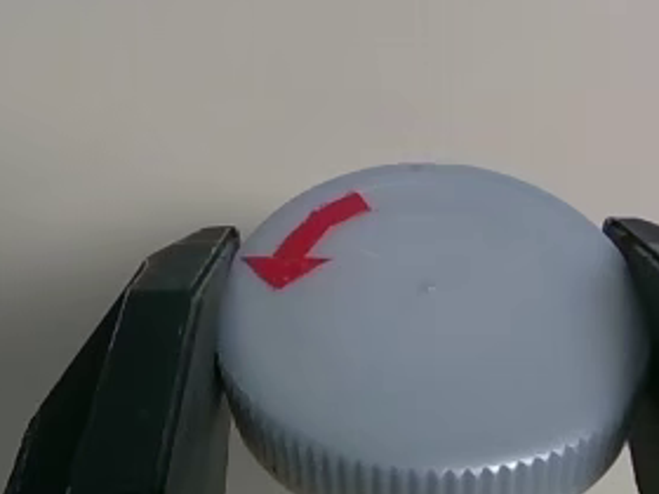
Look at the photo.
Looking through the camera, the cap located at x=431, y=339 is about 10.2cm away.
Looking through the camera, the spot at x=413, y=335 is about 10.3cm away.
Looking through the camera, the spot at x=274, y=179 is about 21.2cm away.
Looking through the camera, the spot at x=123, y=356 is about 9.2cm away.
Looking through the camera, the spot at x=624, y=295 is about 10.8cm away.
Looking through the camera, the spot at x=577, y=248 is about 11.3cm away.
